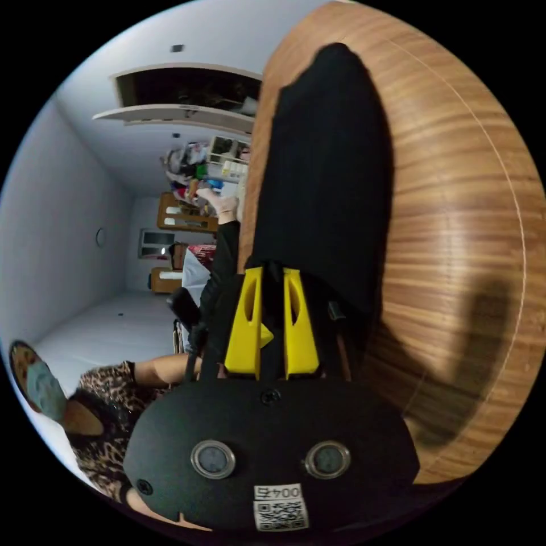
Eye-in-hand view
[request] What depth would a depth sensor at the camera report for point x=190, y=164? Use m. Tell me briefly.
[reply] From the lens, point x=190, y=164 is about 1.92 m away.
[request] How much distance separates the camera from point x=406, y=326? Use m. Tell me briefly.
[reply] The camera is separated from point x=406, y=326 by 0.11 m.
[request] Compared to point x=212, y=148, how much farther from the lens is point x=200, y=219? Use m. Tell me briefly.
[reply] Along the optical axis, point x=200, y=219 is offset behind point x=212, y=148 by 2.35 m.
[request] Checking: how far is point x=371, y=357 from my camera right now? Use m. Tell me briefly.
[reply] Point x=371, y=357 appears at a camera distance of 0.14 m.
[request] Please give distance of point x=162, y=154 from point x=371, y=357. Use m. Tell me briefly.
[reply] The direct distance between point x=162, y=154 and point x=371, y=357 works out to 3.71 m.
